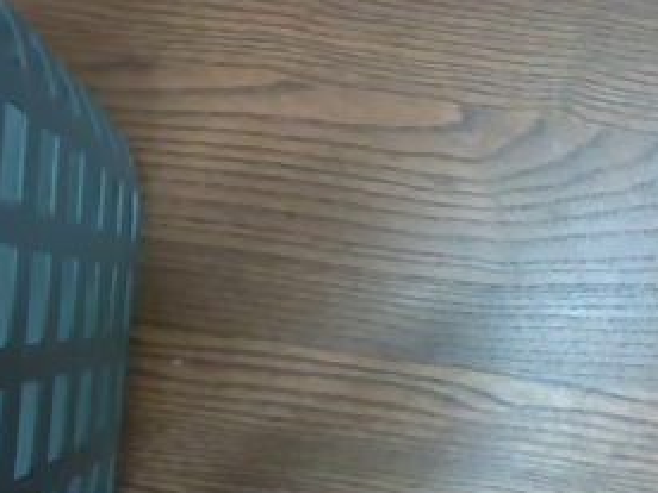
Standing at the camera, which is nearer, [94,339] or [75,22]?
[94,339]

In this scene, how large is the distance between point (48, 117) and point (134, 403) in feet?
0.536

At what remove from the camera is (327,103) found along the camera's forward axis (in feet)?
1.203

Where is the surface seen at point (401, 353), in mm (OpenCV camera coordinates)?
(34, 49, 352)

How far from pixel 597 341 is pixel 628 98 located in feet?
0.379

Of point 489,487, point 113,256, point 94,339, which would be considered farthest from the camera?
point 489,487

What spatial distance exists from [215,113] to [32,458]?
0.606ft

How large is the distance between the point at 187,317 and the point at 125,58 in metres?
0.124

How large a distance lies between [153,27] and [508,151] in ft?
0.574

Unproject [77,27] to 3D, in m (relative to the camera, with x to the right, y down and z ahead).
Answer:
(-0.114, -0.101, 0.382)

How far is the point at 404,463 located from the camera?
347mm

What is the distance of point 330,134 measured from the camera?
0.365 m

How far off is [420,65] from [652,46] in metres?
0.111

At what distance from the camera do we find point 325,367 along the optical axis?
13.97 inches

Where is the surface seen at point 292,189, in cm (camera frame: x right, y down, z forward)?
(-1.5, -2.6, 36.4)

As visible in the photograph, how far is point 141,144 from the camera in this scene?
0.373 metres

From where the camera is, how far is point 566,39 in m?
0.358

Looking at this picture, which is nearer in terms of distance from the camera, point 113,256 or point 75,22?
point 113,256

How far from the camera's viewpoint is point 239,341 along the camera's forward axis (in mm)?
360

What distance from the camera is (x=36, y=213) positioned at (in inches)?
9.17

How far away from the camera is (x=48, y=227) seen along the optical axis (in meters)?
0.242

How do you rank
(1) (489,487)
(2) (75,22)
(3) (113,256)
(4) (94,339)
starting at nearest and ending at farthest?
(4) (94,339)
(3) (113,256)
(1) (489,487)
(2) (75,22)

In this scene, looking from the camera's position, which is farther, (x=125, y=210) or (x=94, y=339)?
(x=125, y=210)
